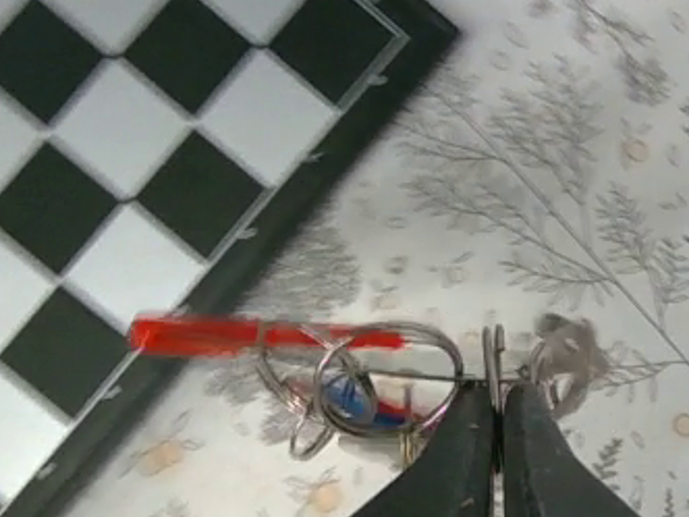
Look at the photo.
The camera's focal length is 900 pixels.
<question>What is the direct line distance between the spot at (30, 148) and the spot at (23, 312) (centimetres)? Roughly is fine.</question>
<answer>6 centimetres.</answer>
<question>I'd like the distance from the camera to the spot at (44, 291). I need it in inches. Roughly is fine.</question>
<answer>13 inches.</answer>
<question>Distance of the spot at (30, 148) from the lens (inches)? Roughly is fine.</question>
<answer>13 inches.</answer>
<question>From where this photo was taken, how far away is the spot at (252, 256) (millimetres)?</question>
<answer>328 millimetres.</answer>
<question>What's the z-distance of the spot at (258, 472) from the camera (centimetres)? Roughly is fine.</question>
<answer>35 centimetres.</answer>
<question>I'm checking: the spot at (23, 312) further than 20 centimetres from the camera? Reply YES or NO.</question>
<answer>YES.</answer>
